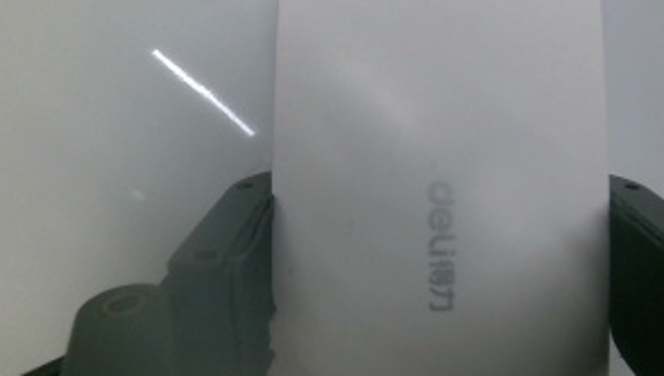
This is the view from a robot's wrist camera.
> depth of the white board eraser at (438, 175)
3.3 inches
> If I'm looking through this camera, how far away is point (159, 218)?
4.8 inches
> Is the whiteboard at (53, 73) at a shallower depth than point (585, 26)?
no
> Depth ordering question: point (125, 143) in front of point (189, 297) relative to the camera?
no
